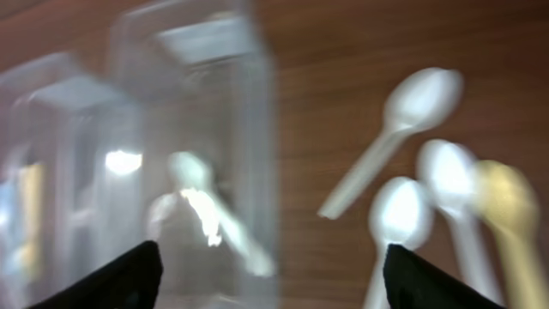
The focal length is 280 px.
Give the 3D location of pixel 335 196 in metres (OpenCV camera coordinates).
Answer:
(0.061, 0.042, 0.266)

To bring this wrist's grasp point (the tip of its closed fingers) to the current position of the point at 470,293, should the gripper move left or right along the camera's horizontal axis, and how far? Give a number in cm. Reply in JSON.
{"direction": "right", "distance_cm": 4.5}

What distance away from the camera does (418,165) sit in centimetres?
24.9

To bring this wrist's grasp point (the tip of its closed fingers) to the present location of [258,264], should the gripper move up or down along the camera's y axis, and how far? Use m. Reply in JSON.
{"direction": "down", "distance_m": 0.074}

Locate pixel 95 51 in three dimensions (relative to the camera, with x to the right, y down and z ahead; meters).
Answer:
(-0.261, -0.152, 0.409)

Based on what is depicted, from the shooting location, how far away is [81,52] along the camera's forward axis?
16.48 inches

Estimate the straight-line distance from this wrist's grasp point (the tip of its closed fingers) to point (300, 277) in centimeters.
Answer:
18.9

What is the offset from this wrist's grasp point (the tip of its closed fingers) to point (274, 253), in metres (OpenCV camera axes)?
(0.002, 0.064, 0.179)

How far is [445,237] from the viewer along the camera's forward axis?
233 millimetres

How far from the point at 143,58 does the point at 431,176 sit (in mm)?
314

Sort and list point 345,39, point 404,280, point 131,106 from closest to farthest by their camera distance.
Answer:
point 404,280
point 345,39
point 131,106

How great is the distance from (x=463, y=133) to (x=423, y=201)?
0.228 feet

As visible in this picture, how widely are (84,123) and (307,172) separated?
0.322m

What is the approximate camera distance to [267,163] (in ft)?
0.963

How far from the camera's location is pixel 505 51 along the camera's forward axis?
0.244m

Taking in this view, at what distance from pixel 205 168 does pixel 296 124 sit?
0.358ft

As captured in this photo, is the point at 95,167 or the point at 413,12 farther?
the point at 95,167

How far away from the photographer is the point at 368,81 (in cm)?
27.7

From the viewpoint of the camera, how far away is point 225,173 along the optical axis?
0.994ft

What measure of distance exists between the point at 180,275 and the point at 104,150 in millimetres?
196

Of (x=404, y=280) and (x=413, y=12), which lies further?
(x=413, y=12)

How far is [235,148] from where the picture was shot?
306 millimetres

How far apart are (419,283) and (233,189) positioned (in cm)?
23.9

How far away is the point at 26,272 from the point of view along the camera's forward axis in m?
0.370

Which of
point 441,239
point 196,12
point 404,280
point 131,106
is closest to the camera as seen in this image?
point 404,280

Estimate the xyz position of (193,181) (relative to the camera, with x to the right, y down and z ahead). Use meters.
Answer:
(-0.085, 0.030, 0.302)

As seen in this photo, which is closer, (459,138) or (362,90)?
(459,138)
